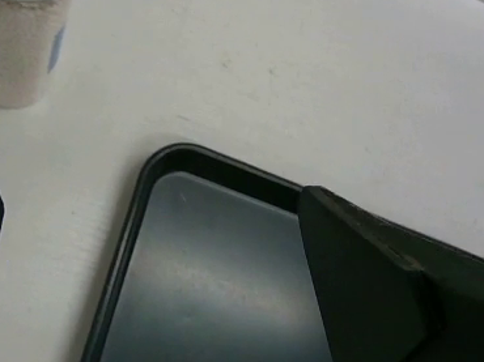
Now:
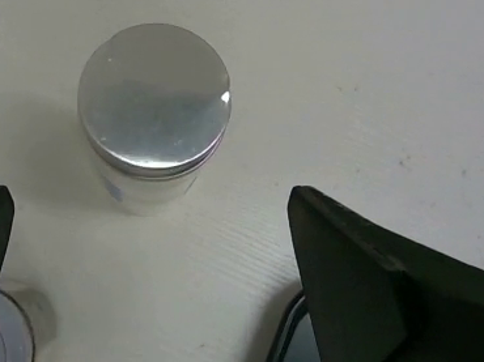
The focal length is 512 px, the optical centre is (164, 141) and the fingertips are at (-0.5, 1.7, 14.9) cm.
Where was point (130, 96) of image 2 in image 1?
out of view
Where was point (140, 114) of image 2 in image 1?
out of view
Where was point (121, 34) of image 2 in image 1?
out of view
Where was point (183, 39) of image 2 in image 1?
out of view
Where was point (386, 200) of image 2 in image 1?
[215, 92]
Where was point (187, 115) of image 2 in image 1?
out of view
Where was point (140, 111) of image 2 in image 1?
out of view
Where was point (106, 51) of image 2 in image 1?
out of view
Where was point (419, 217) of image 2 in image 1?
[241, 105]
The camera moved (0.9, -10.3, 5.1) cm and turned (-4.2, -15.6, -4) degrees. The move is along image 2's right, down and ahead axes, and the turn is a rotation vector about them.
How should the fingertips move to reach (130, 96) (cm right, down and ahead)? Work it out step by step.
Same point in image 1: out of view, so can't triangulate
Estimated depth ≈ 18.9 cm
Right of the camera = (x − centre x) × depth / focal length = (130 − 164) × 18.9 / 512 = -1.3 cm
Down from the camera = (y − centre y) × depth / focal length = (96 − 141) × 18.9 / 512 = -1.7 cm
From the fingertips = (right, down, depth) − fingertips = (-1.3, -1.7, 18.9) − (-0.5, 1.7, 14.9) = (-0.8, -3.4, 4.0) cm
Between the fingers? no
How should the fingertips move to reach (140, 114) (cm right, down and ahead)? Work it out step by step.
Same point in image 1: out of view, so can't triangulate
Estimated depth ≈ 18.8 cm
Right of the camera = (x − centre x) × depth / focal length = (140 − 164) × 18.8 / 512 = -0.9 cm
Down from the camera = (y − centre y) × depth / focal length = (114 − 141) × 18.8 / 512 = -1.0 cm
From the fingertips = (right, down, depth) − fingertips = (-0.9, -1.0, 18.8) − (-0.5, 1.7, 14.9) = (-0.4, -2.7, 3.9) cm
Between the fingers? no
